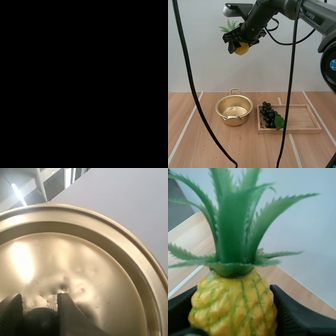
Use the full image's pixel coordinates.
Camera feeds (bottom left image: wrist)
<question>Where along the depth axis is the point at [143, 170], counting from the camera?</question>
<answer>45.3 cm</answer>
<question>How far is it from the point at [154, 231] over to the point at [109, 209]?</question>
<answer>11.1 cm</answer>
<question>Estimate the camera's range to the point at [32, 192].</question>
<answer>355.7 cm</answer>
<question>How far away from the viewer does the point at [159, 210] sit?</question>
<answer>46.1 cm</answer>
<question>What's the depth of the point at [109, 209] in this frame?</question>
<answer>43.8 cm</answer>
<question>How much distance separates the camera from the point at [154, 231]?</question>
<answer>45.8 cm</answer>
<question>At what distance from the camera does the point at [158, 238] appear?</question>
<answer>46.0 cm</answer>
